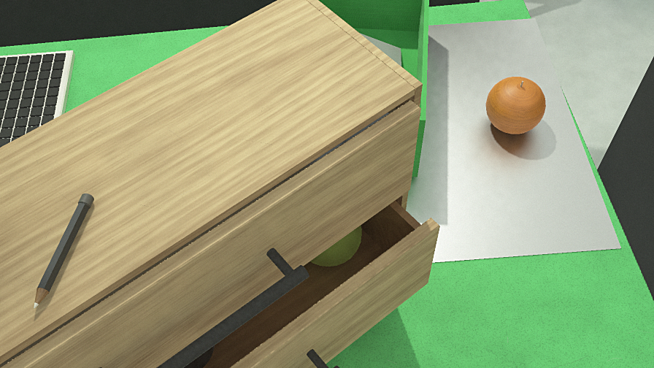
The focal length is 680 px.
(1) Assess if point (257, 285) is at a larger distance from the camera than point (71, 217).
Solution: Yes.
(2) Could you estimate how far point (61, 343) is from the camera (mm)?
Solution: 429 millimetres.
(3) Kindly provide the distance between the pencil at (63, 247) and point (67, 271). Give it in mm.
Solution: 16 millimetres.
